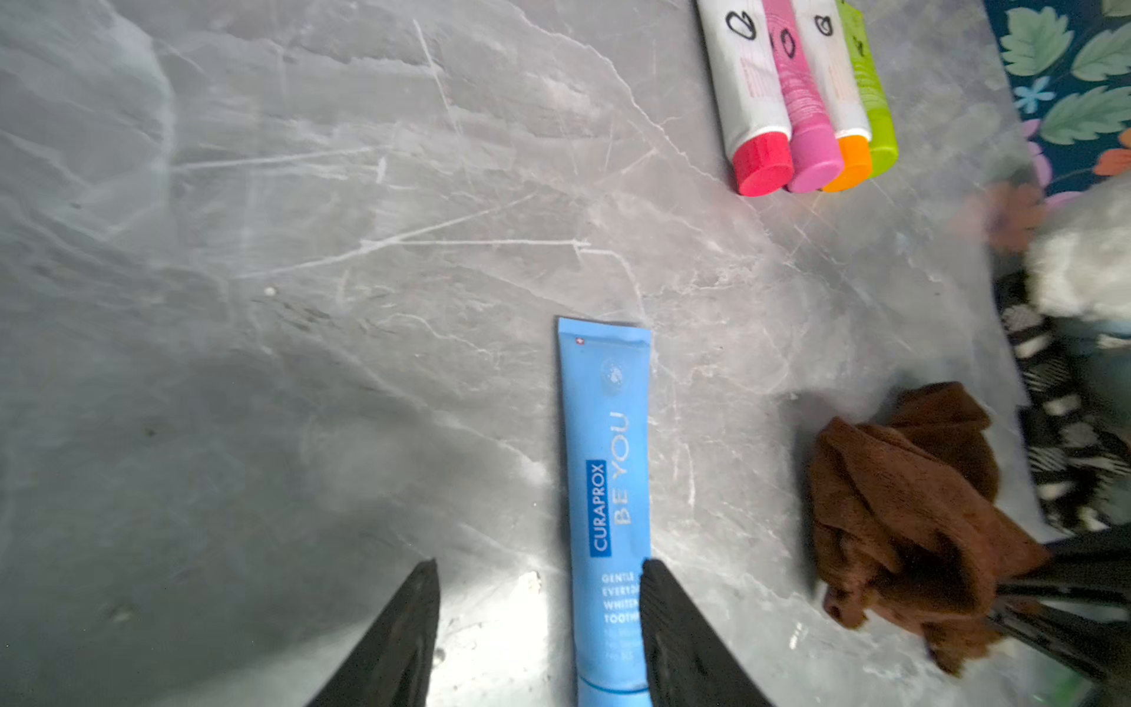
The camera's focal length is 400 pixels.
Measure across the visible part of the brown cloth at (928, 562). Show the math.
Physical size ≈ 13.2 cm
Opposite edges: (867, 424), (970, 657)
Size in the image = √((970 - 867)² + (657 - 424)²) = 255 px
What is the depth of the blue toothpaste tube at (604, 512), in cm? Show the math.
Physical size ≈ 3.3 cm
Opposite edges: (569, 512), (649, 512)
Size in the image = 649 - 569 = 80 px
Distance from the camera = focal length · physical size / size in the image = 400 · 3.3 / 80 = 16.5 cm
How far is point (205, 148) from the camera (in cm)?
13.6
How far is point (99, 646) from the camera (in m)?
0.11
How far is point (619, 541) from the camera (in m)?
0.15
